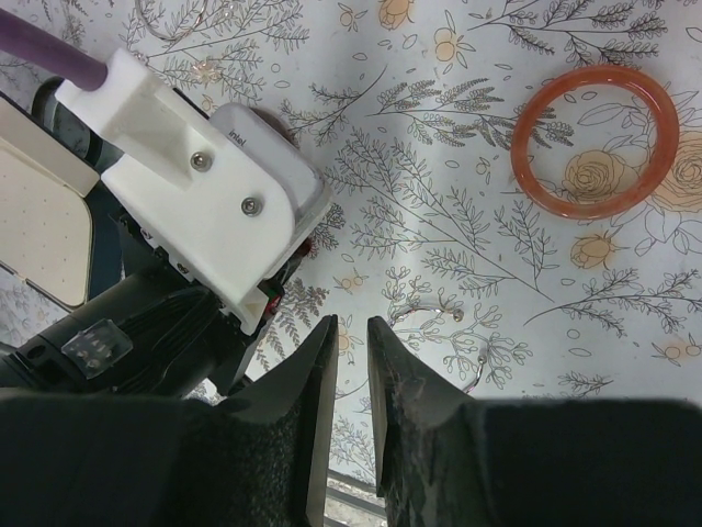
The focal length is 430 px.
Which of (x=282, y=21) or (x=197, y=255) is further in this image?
(x=282, y=21)

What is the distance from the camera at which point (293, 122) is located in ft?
0.922

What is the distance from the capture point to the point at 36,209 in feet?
1.138

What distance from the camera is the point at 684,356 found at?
0.223 metres

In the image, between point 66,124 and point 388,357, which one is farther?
point 66,124

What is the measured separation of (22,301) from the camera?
0.443m

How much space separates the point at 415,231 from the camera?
0.265m

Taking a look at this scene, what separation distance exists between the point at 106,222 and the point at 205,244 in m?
0.270

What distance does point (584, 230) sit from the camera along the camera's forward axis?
8.99 inches

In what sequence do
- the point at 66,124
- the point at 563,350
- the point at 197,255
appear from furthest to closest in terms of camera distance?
the point at 66,124 → the point at 563,350 → the point at 197,255

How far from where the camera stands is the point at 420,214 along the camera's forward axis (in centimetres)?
26.1

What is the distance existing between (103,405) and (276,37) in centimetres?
28.8

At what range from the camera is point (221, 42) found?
289mm

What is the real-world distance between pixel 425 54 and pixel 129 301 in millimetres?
199

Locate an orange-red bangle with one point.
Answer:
(523,154)

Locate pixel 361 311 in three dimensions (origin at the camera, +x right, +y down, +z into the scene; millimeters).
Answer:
(4, 29, 291)

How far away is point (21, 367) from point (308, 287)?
7.12 inches

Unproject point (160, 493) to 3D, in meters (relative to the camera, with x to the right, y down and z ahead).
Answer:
(-0.014, 0.016, 0.030)
